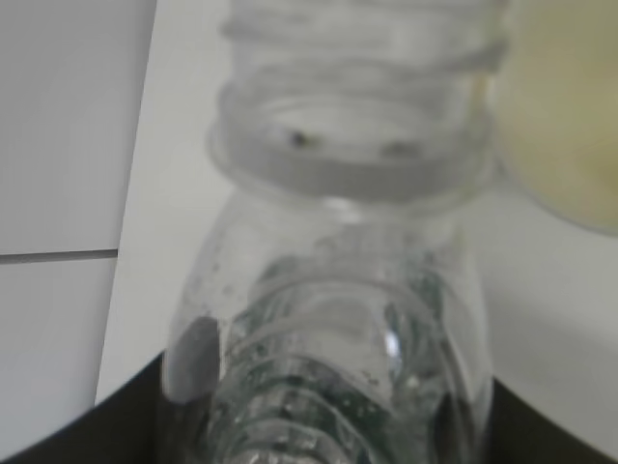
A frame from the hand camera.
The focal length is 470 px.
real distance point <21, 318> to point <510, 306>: 36 cm.
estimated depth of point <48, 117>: 36 cm.
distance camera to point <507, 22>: 21 cm.
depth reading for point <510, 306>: 21 cm.
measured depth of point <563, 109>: 20 cm.
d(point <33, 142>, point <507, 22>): 32 cm.
